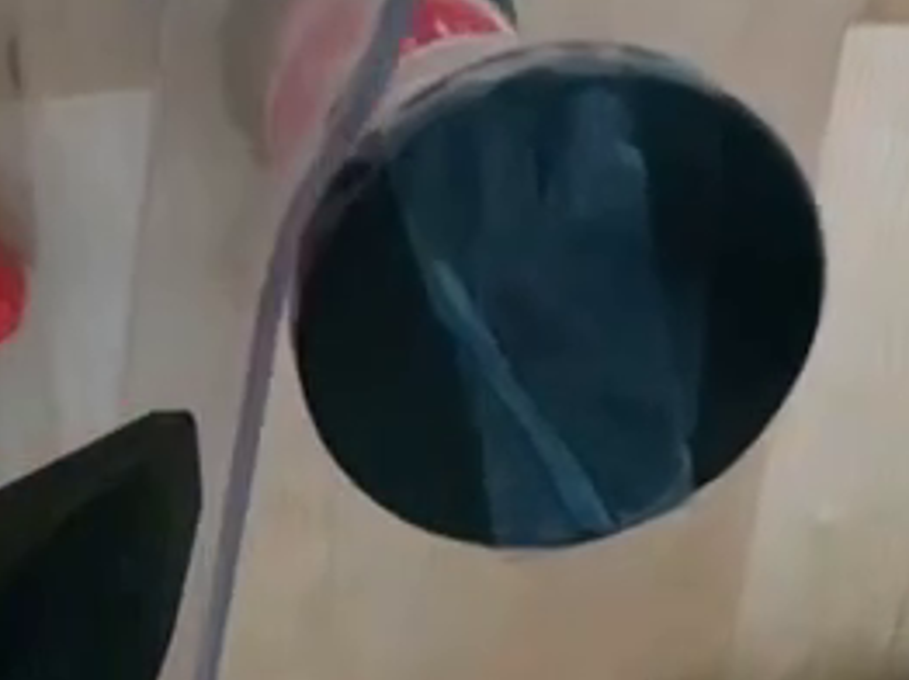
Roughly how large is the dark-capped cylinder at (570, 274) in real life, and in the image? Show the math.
Physical size ≈ 4.4 cm
Opposite edges: (407, 520), (700, 81)
Size in the image = √((700 − 407)² + (520 − 81)²) = 528 px
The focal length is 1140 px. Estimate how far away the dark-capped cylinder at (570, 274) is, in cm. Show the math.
Distance = focal length × physical size ÷ size in the image = 1140 × 4.4 ÷ 528 = 9.5 cm
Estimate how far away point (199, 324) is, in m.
0.194
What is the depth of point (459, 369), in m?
0.092
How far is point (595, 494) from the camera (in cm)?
9.9
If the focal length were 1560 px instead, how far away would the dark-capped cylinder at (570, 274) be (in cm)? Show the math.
Distance = focal length × physical size ÷ size in the image = 1560 × 4.4 ÷ 528 = 13.0 cm
